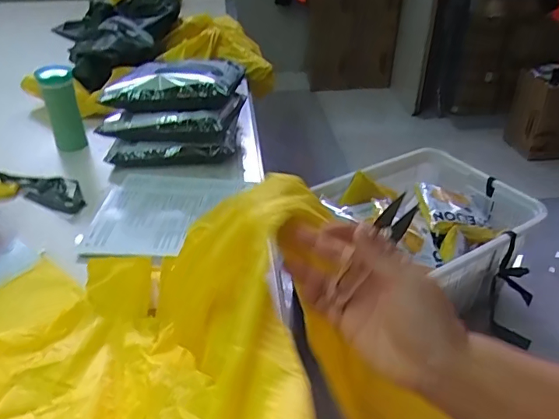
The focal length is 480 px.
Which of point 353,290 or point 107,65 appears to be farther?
point 107,65

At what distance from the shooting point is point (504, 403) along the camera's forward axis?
32.5 cm

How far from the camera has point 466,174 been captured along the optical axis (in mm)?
2307

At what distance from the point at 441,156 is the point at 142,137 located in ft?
5.29

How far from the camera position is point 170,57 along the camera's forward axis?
4.914 ft

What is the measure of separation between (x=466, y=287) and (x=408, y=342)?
183.9cm

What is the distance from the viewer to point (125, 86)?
3.352 ft

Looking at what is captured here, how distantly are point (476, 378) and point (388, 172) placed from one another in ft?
6.77

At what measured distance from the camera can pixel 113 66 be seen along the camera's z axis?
1354mm

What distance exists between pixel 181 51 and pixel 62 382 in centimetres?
110.9

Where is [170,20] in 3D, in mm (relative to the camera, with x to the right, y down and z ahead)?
(-351, -610, 1563)

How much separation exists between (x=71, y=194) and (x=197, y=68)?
0.38 metres

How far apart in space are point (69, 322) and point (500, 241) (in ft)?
4.98

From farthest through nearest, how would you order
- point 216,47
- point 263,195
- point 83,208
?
point 216,47
point 83,208
point 263,195

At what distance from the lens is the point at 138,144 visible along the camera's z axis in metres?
1.08

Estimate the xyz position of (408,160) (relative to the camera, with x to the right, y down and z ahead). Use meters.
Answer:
(0.609, -0.230, 2.284)

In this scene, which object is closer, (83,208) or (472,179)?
(83,208)

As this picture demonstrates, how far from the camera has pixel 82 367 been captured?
1.993 ft

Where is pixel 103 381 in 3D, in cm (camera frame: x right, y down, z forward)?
(-21.3, 20.8, 58.5)

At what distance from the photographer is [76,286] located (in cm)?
76.7

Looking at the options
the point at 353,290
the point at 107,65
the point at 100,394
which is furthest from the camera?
the point at 107,65

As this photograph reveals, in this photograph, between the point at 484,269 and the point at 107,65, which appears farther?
the point at 484,269

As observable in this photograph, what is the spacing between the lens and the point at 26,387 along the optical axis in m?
0.59
